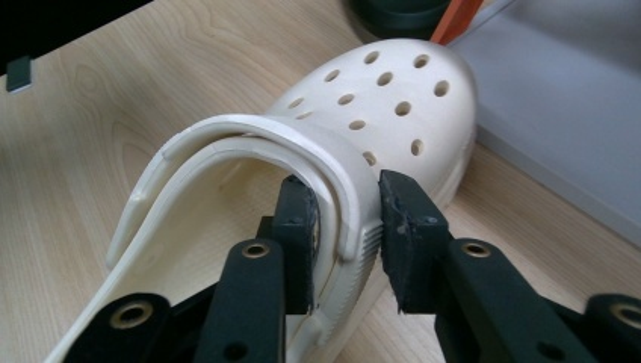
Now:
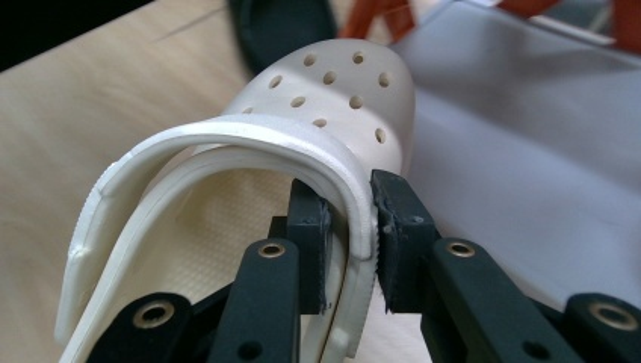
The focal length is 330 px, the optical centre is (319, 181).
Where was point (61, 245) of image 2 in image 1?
hidden
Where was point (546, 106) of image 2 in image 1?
out of view
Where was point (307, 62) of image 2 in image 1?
moved
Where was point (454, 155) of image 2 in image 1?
[594, 113]
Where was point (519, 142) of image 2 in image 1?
out of view
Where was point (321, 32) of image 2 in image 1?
out of view
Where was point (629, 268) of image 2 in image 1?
out of view
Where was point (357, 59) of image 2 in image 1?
moved
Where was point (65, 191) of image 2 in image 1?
[177, 121]
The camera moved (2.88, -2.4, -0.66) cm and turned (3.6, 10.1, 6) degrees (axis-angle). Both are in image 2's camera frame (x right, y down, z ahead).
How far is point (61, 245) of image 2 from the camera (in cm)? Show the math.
Match in image 1: hidden, so can't triangulate
Depth by eye ≈ 21.0 cm
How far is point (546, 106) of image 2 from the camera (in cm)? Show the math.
Match in image 1: out of view, so can't triangulate
Depth by eye ≈ 25.4 cm
